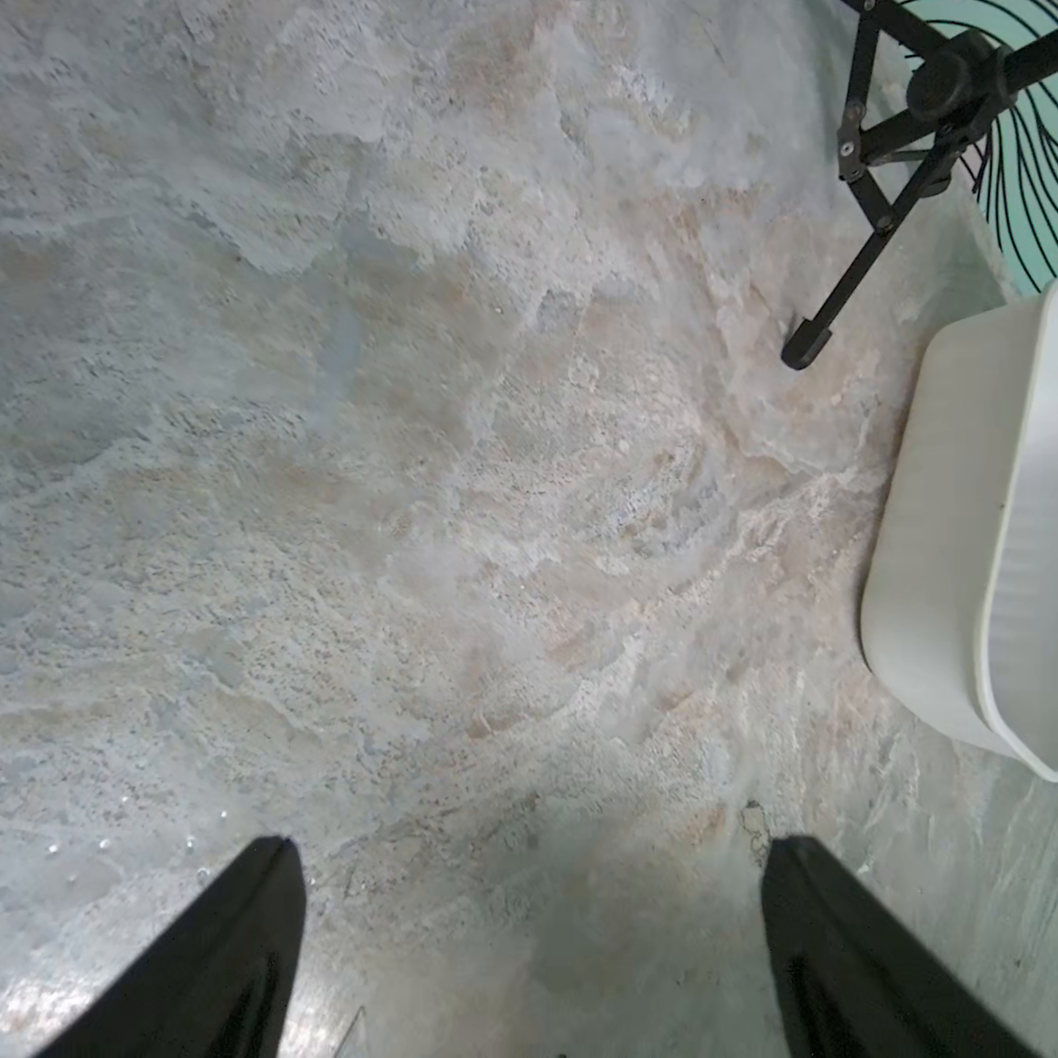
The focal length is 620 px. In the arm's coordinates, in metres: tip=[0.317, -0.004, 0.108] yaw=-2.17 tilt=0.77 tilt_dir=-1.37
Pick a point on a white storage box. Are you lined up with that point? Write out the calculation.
White storage box: at (993, 552)
Spot straight below the gripper: (334, 718)
Gap right in the picture ≈ 0.285 m
Gap up in the picture ≈ 0.046 m
Picture right, in the arm's axes = (cos(yaw), sin(yaw)) = (cos(-2.17), sin(-2.17)) = (-0.564, -0.826)
Picture up, in the arm's axes = (-sin(yaw), cos(yaw)) = (0.826, -0.564)
Move = gap right * picture right + gap up * picture up = 0.285 * (-0.564, -0.826) + 0.046 * (0.826, -0.564) = (-0.123, -0.261) m
Goal = tip + move = (0.317, -0.004) + (-0.123, -0.261) = (0.194, -0.265) m
Length of the move = sqrt((-0.123)^2 + (-0.261)^2) = 0.289 m
Lined up (within 0.02 m)? 0.289 >= 0.02, so no
